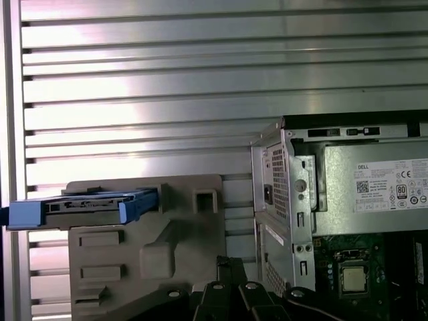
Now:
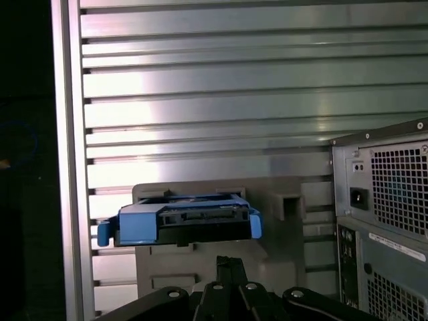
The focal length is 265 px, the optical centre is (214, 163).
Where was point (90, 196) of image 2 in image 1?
[29, 193]
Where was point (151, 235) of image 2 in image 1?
[36, 220]
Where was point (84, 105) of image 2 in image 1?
[24, 109]
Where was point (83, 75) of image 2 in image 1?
[23, 81]
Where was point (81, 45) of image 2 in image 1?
[22, 55]
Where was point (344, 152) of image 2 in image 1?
[261, 152]
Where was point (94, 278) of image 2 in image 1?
[31, 268]
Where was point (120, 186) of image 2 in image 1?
[59, 183]
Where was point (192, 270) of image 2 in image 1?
[120, 261]
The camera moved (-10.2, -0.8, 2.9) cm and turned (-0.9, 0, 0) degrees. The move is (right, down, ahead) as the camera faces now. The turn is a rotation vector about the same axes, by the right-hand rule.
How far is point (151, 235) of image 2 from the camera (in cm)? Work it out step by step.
Match in image 1: (36, 220)
Lens distortion: small
Without the rotation = (36, 220) rotated by (0.9, 0, 0) degrees = (37, 216)
Disparity in x = 37 - 151 = -114 px
Pixels from centre = 37 - 214 = -177 px
Depth = (focal length × move right - pixels from centre × move ahead) / disparity = (265 × (-10.2) - (-177) × 2.9) / (-114) = (-2703 - (-513.3)) / (-114) = -2189.7 / (-114) = 19.2 cm
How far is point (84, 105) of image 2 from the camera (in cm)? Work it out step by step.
Match in image 1: (24, 109)
Lens distortion: small
Without the rotation = (24, 109) rotated by (0.9, 0, 0) degrees = (23, 105)
Disparity in x = 23 - 84 = -61 px
Pixels from centre = 23 - 214 = -191 px
Depth = (focal length × move right - pixels from centre × move ahead) / disparity = (265 × (-10.2) - (-191) × 2.9) / (-61) = (-2703 - (-553.9)) / (-61) = -2149.1 / (-61) = 35.2 cm
